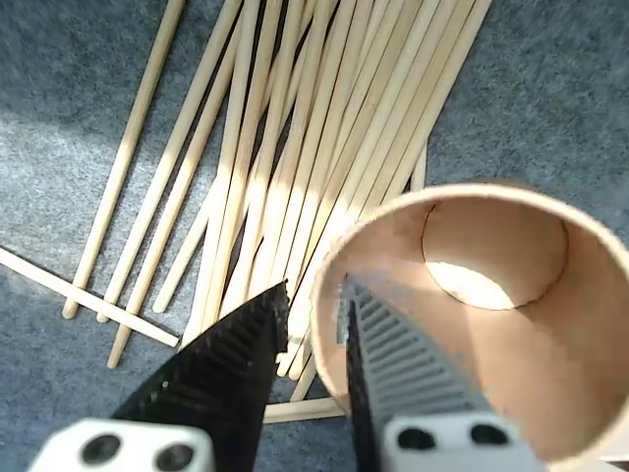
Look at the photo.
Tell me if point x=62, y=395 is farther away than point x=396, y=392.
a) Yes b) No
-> a
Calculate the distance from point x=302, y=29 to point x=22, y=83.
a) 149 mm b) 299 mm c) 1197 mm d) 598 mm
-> a
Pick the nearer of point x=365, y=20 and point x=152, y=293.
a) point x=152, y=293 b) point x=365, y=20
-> b
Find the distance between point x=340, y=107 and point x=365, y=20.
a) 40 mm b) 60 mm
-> a
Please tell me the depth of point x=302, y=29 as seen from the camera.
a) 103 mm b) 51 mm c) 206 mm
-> c
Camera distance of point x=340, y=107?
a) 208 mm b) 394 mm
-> a
